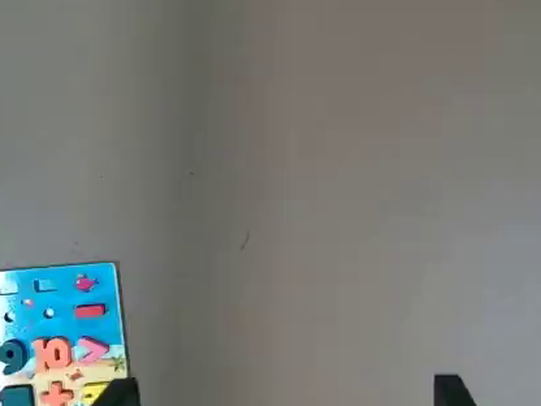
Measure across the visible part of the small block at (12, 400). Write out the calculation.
True size ≈ 3.8 cm
Edges: (0, 400), (34, 400)
Apparent size = 34 − 0 = 34 px
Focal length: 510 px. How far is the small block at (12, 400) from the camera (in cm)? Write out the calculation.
Distance from the camera = focal length × true size / apparent size = 510 × 3.8 / 34 = 57.0 cm
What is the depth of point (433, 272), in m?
0.597
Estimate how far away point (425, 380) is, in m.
0.602
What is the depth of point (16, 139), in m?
0.568
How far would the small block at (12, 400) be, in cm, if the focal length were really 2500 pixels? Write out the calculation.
Distance from the camera = focal length × true size / apparent size = 2500 × 3.8 / 34 = 279.4 cm
